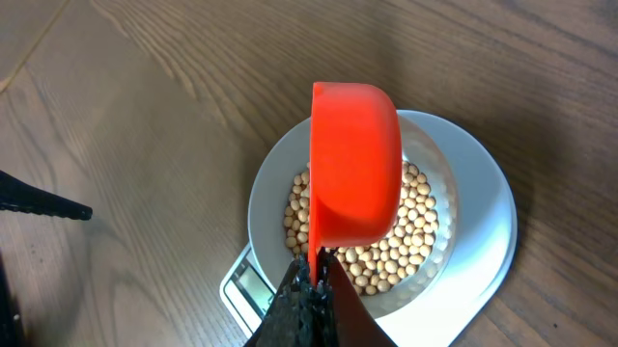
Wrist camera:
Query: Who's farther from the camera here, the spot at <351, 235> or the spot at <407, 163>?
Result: spot at <407, 163>
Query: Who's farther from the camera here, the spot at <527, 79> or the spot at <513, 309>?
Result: spot at <527, 79>
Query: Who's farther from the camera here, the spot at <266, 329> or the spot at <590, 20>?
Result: spot at <590, 20>
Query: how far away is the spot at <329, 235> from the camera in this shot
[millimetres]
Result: 91
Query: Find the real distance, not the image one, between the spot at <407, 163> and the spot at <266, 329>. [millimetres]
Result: 154
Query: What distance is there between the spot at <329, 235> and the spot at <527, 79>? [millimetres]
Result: 221
